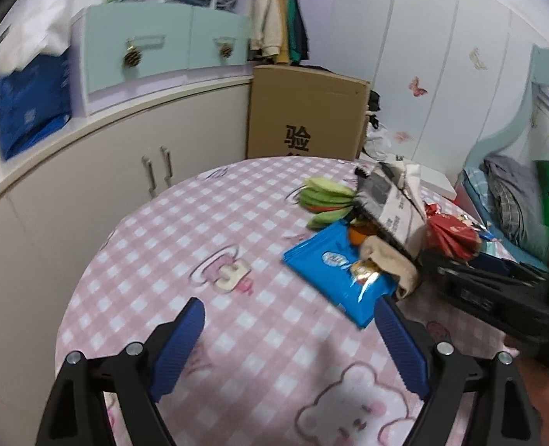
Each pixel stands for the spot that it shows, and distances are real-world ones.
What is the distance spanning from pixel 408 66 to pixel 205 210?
1.52 meters

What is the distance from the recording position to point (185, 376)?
123 millimetres

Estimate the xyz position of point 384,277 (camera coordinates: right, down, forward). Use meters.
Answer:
(0.088, 0.043, 0.173)

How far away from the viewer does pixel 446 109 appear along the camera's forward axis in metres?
1.10

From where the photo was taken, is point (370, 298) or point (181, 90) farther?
point (181, 90)

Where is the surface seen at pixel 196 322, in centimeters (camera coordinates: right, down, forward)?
(-3.8, 4.6, 10.2)

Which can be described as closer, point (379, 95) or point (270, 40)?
point (270, 40)

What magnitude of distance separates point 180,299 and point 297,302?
0.302ft

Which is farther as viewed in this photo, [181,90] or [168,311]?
[181,90]

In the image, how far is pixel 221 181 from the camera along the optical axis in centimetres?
30.6

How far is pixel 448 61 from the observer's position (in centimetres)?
90.4

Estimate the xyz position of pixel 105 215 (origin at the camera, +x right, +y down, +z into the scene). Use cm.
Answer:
(-39.8, -2.4, 45.8)

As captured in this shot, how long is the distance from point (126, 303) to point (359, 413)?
0.620 feet

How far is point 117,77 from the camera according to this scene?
1.399ft

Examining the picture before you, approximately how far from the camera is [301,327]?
160mm

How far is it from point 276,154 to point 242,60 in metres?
0.47

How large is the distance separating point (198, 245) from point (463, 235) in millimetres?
231

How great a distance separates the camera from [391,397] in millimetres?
115

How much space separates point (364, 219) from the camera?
0.22m

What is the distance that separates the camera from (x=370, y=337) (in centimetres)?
15.4

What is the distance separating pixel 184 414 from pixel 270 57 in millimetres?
1231

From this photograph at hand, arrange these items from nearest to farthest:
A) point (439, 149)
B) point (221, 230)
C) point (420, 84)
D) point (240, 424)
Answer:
point (240, 424) → point (221, 230) → point (420, 84) → point (439, 149)

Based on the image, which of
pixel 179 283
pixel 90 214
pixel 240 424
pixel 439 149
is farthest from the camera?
pixel 439 149
